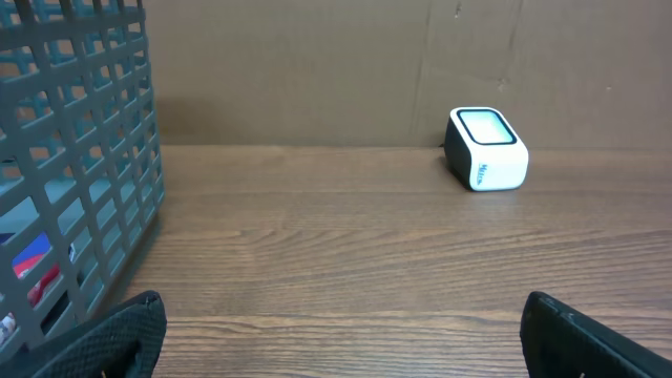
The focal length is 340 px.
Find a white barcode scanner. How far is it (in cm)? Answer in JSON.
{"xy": [484, 147], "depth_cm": 47.1}
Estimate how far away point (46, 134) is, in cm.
17.8
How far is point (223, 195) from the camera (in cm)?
46.3
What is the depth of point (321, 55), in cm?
54.7
